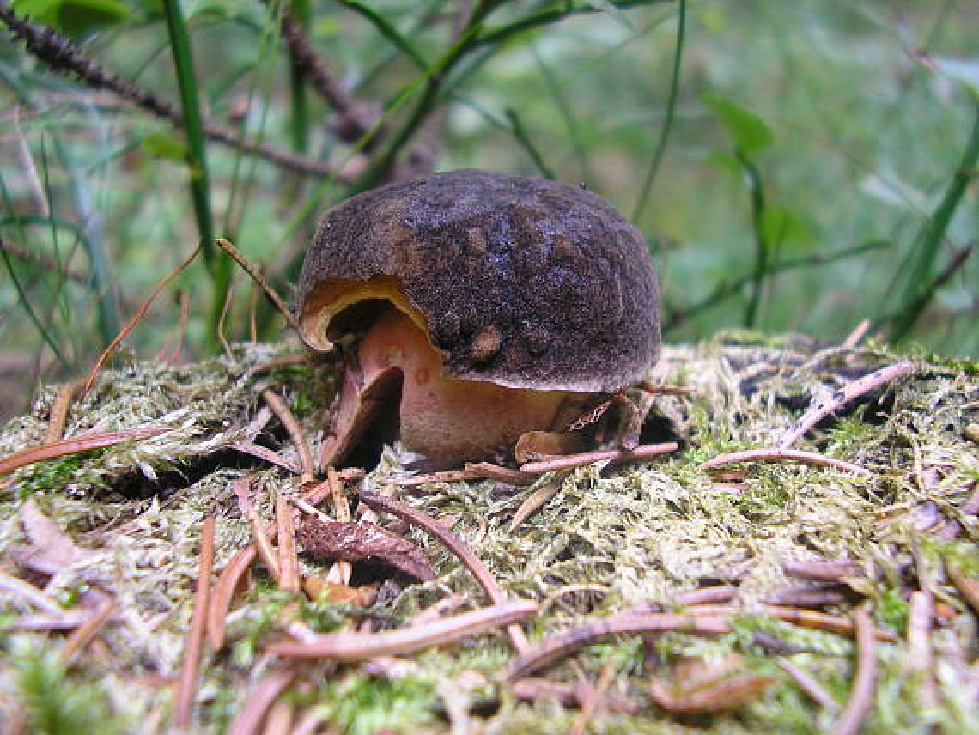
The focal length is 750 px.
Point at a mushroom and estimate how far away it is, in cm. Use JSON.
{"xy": [474, 311], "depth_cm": 6.9}
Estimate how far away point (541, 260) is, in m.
0.070
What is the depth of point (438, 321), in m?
0.069
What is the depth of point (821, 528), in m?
0.067
